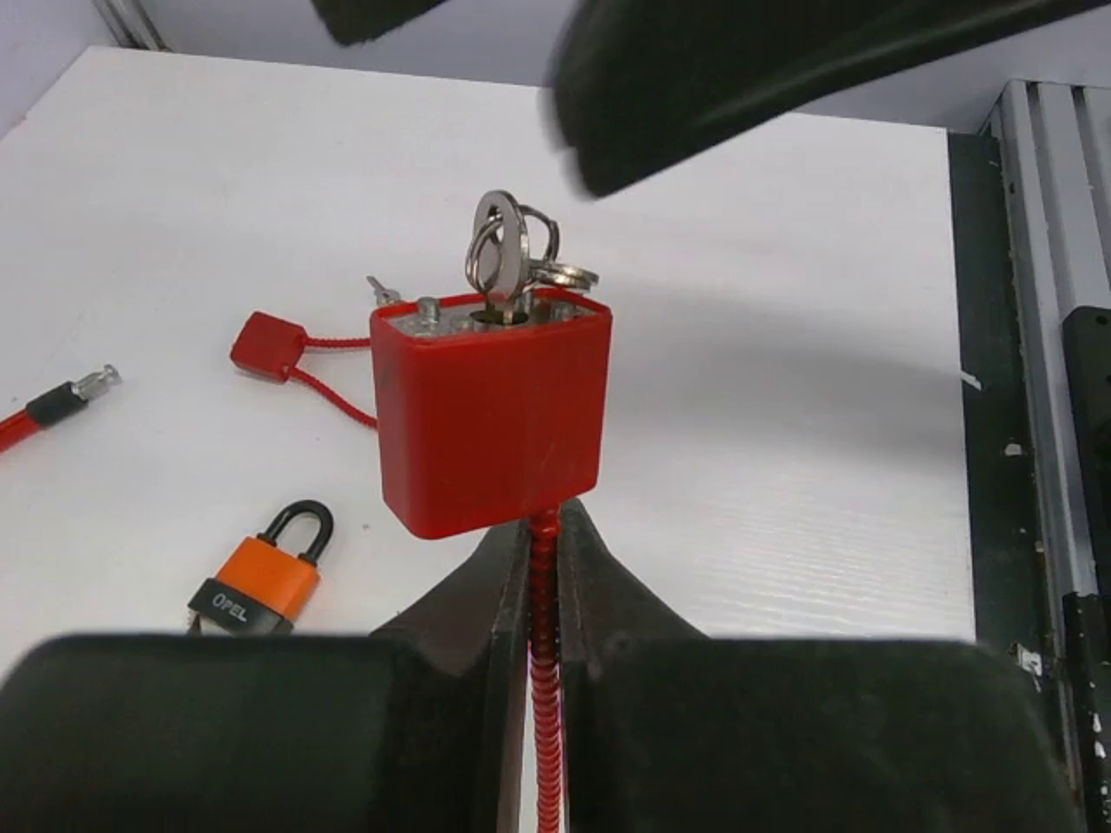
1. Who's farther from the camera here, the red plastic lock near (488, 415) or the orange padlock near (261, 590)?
the orange padlock
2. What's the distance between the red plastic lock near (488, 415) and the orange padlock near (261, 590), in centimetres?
26.6 cm
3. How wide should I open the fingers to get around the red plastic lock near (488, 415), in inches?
1.3 in
